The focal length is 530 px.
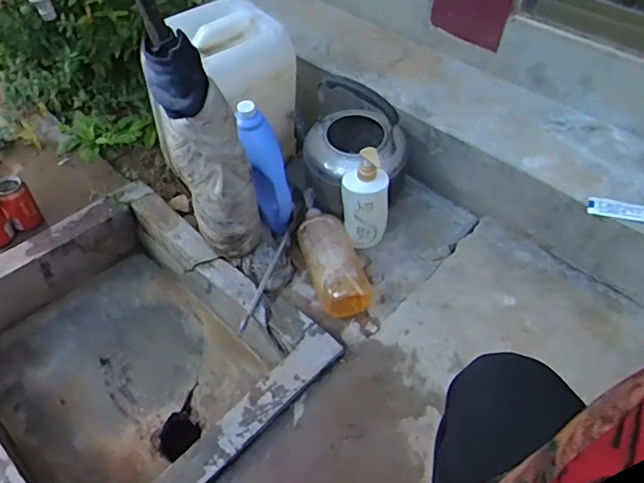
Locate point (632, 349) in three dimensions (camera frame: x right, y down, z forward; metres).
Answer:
(0.570, 0.198, 0.992)

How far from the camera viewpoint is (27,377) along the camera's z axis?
1060mm

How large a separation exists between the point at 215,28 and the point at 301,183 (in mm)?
420

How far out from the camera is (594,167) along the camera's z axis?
113.1 cm

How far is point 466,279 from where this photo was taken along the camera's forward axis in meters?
1.091

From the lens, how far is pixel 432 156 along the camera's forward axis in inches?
49.35

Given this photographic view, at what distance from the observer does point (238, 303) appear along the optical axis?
3.410ft

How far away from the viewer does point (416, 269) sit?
3.771 feet

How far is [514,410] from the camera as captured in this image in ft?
1.685

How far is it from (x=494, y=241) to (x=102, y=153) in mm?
1030

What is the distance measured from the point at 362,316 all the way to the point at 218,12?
725mm

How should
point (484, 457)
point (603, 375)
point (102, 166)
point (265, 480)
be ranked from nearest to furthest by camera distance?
1. point (484, 457)
2. point (265, 480)
3. point (603, 375)
4. point (102, 166)

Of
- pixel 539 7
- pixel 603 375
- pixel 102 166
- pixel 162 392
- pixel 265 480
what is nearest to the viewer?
pixel 265 480

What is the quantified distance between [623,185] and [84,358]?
115.6cm

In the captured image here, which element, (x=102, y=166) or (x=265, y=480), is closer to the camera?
(x=265, y=480)

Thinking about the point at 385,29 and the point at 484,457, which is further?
the point at 385,29

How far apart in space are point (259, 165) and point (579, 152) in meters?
0.677

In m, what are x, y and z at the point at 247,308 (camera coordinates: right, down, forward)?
(-0.144, 0.129, 1.025)

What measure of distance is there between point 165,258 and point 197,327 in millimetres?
183

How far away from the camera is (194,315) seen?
1201 mm

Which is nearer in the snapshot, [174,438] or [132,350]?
[174,438]

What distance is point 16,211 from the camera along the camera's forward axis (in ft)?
3.803

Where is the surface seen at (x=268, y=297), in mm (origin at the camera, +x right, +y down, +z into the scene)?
(-107, 113, 1058)
